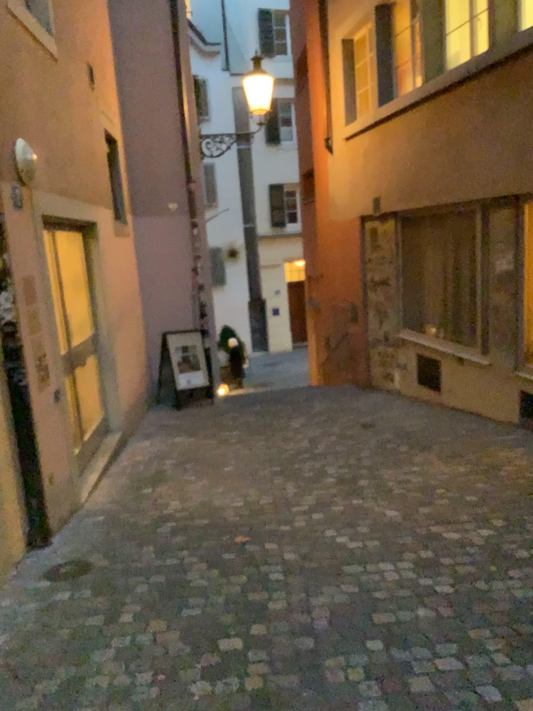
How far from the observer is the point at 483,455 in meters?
4.77

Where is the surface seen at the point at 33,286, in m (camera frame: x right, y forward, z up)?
(-1.51, 3.87, 0.40)

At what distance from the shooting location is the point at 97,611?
9.04 feet

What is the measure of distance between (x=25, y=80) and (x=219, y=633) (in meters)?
3.61

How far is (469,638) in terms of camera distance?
235 cm

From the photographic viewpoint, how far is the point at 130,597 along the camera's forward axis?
2.88m

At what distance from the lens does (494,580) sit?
2826 millimetres

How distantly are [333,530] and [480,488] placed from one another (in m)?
1.17

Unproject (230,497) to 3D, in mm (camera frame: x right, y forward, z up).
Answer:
(-256, 4359, -1096)

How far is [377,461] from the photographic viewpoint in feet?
16.4

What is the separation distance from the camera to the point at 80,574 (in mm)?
3170

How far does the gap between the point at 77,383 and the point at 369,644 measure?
329 cm

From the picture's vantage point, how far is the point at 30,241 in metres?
3.88

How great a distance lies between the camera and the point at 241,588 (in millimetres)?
2887

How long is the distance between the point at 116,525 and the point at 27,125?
2781 mm

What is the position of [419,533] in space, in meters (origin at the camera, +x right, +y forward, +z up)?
(0.89, 3.44, -1.07)

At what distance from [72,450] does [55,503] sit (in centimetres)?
60

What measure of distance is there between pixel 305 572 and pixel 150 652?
3.07 ft
